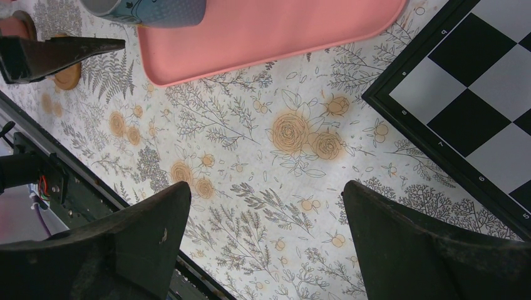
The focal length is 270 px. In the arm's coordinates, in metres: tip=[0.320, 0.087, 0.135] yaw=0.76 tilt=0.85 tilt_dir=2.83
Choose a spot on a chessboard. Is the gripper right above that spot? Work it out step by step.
Chessboard: pixel (450, 92)
Going straight down, the gripper lands at: (332, 152)
Offset right in the picture ≈ 0.091 m
Offset up in the picture ≈ 0.053 m
Picture right, in the arm's axes = (cos(yaw), sin(yaw)) = (cos(0.76), sin(0.76)) = (0.725, 0.689)
Picture up, in the arm's axes = (-sin(yaw), cos(yaw)) = (-0.689, 0.725)
Move = offset right * picture right + offset up * picture up = 0.091 * (0.725, 0.689) + 0.053 * (-0.689, 0.725) = (0.029, 0.101) m
Target = tip + move = (0.320, 0.087) + (0.029, 0.101) = (0.349, 0.188) m
Distance to move = sqrt(0.029^2 + 0.101^2) = 0.105 m
Lined up (within 0.02 m)? 0.105 >= 0.02, so no
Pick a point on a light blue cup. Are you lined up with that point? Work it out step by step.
Light blue cup: pixel (161, 14)
Going straight down, the gripper lands at: (332, 152)
Offset right in the picture ≈ -0.156 m
Offset up in the picture ≈ 0.136 m
Picture right, in the arm's axes = (cos(yaw), sin(yaw)) = (cos(0.76), sin(0.76)) = (0.725, 0.689)
Picture up, in the arm's axes = (-sin(yaw), cos(yaw)) = (-0.689, 0.725)
Move = offset right * picture right + offset up * picture up = -0.156 * (0.725, 0.689) + 0.136 * (-0.689, 0.725) = (-0.207, -0.009) m
Target = tip + move = (0.320, 0.087) + (-0.207, -0.009) = (0.113, 0.078) m
Distance to move = sqrt((-0.207)^2 + (-0.009)^2) = 0.207 m
Lined up (within 0.02 m)? 0.207 >= 0.02, so no
